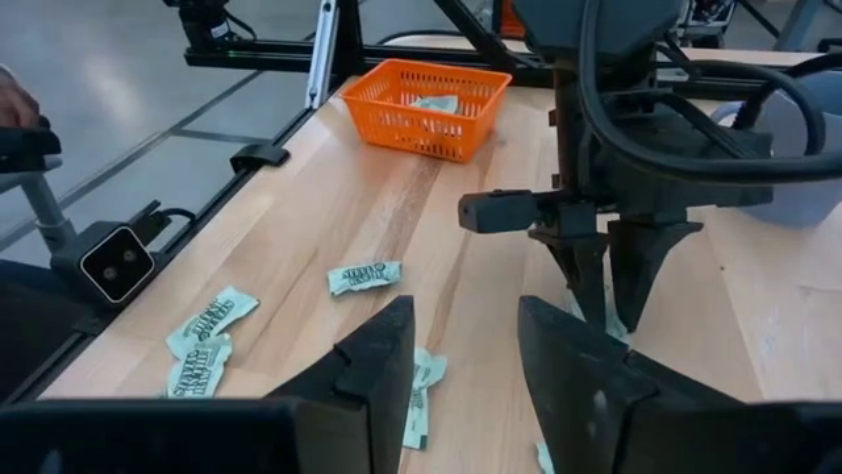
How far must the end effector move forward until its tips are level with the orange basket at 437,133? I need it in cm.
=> 32.9 cm
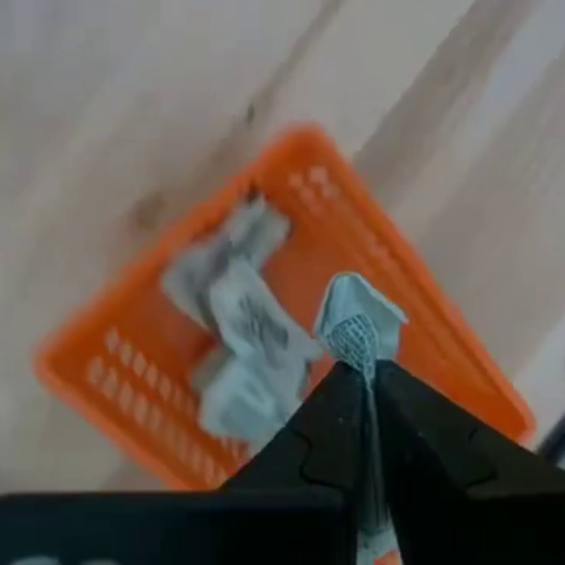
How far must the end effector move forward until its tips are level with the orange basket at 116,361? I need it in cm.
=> 6.4 cm
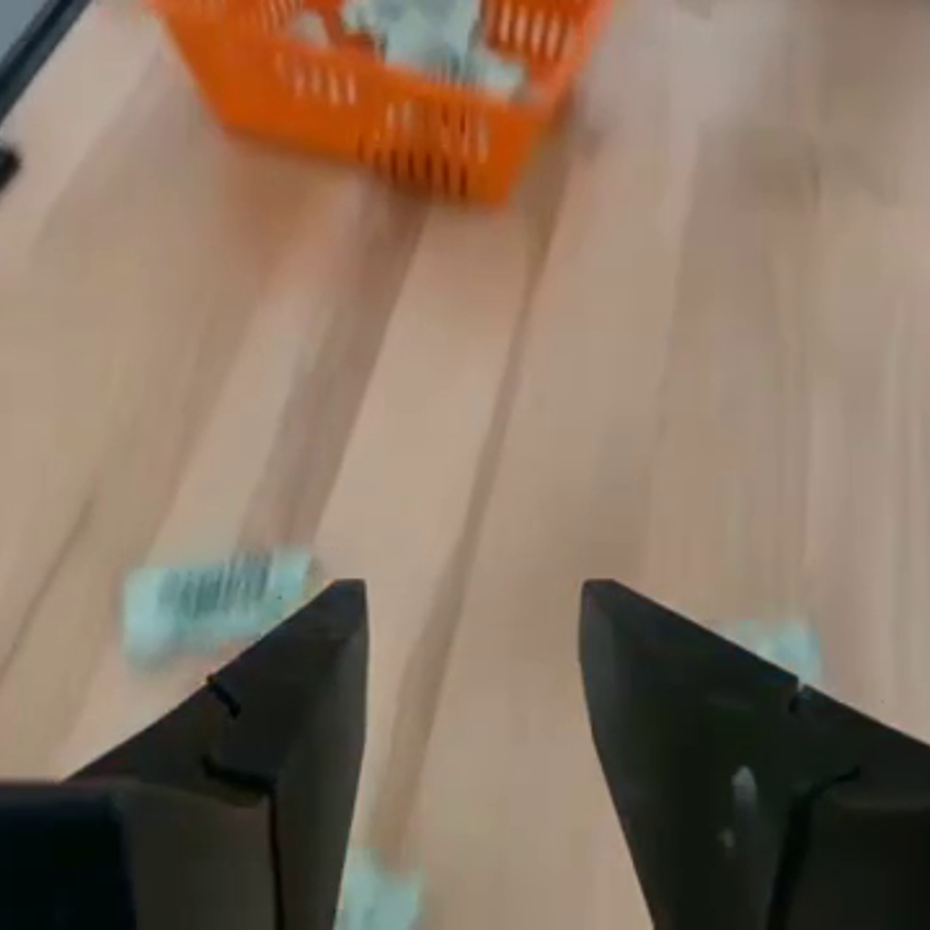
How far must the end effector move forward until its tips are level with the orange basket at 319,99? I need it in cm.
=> 23.1 cm
